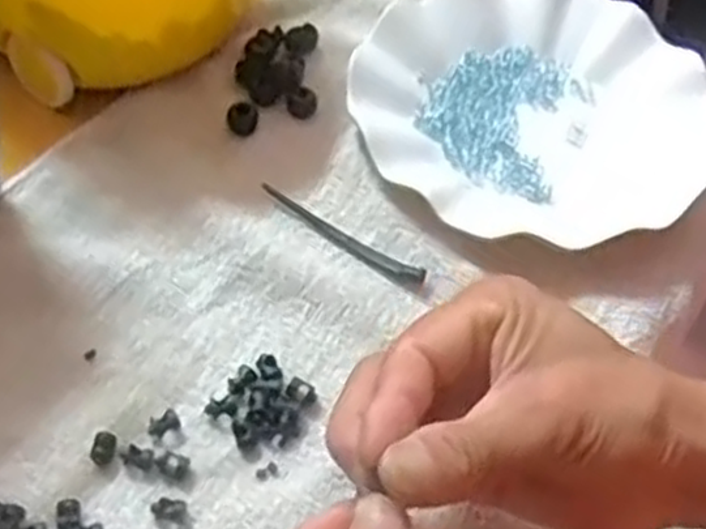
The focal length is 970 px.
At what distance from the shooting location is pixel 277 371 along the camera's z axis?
15.65 inches

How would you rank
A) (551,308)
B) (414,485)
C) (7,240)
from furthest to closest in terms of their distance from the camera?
(7,240) → (551,308) → (414,485)

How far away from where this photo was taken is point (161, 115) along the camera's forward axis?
1.616ft

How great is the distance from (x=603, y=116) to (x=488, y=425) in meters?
0.26

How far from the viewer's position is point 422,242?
0.44 m

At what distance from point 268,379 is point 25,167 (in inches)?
6.51

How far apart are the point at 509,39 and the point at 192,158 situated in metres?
0.19

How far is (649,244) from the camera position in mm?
436

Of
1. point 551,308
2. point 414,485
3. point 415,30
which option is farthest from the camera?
point 415,30

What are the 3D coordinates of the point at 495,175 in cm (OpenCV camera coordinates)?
(7.0, -4.3, 47.5)

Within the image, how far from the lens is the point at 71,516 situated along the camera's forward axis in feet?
1.17

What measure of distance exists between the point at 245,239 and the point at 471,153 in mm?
124

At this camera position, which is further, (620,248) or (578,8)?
(578,8)

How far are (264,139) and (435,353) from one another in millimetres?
221

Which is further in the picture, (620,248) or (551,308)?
(620,248)

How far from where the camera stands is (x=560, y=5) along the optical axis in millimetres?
535

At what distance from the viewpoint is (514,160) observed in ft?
1.57

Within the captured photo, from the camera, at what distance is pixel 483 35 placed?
0.53 metres

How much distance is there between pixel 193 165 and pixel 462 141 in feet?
0.44

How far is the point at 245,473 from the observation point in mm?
374

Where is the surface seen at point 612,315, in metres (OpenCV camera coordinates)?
(0.117, 0.023, 0.433)

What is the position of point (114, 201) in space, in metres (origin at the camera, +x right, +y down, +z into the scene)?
(-0.110, -0.029, 0.450)

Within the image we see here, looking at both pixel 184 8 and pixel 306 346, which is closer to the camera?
pixel 306 346
